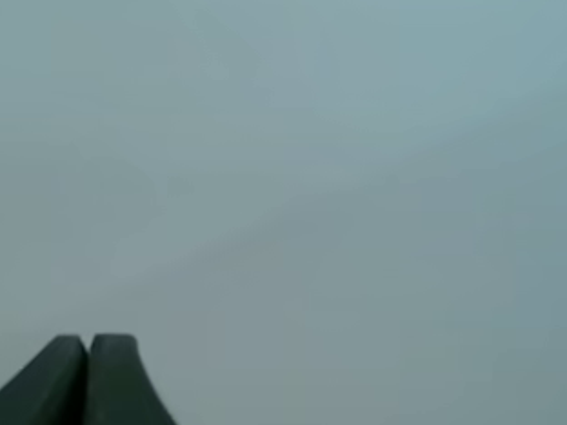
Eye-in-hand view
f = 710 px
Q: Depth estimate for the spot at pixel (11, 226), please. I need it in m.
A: 0.276 m.
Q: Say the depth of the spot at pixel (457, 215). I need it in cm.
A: 27.1 cm.
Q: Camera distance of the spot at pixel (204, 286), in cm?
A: 28.8 cm.
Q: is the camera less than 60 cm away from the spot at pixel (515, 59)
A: Yes.
